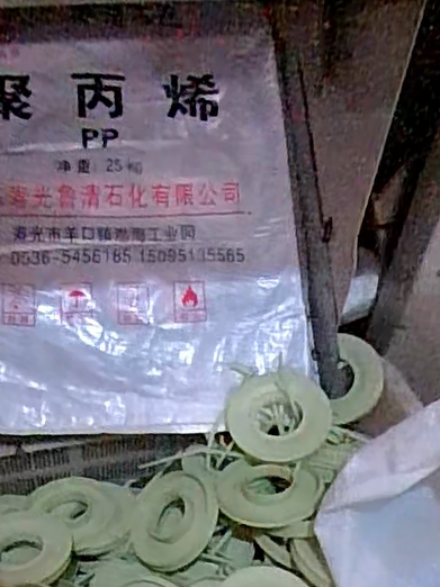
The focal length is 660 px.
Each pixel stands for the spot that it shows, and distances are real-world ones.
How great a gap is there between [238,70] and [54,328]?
0.463 metres

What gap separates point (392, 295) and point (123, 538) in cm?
50.1

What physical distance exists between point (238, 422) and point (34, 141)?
0.493 m

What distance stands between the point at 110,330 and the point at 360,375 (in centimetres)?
34.8

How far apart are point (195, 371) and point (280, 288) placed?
0.554ft

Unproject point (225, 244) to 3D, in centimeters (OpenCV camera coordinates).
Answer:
(0.4, -6.5, 97.8)

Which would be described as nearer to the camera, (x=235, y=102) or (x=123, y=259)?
(x=123, y=259)

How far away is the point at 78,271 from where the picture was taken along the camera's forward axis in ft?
3.061

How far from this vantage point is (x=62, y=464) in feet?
2.870

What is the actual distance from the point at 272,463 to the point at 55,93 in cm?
61.2

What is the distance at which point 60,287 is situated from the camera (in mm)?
920

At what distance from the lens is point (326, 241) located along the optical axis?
975mm

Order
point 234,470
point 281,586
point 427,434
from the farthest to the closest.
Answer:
point 234,470 > point 281,586 > point 427,434

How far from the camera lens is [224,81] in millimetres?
1050

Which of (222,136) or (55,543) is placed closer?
(55,543)

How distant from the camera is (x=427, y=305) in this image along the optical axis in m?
0.916

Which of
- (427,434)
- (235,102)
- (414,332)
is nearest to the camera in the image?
(427,434)

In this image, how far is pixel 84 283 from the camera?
927 millimetres

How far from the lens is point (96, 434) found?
853mm

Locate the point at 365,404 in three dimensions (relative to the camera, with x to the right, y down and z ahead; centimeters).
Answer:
(19.1, 15.2, 91.2)

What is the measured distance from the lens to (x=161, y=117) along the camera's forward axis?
1.023 meters

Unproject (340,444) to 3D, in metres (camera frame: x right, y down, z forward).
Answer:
(0.156, 0.201, 0.883)

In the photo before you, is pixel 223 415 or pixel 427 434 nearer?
pixel 427 434
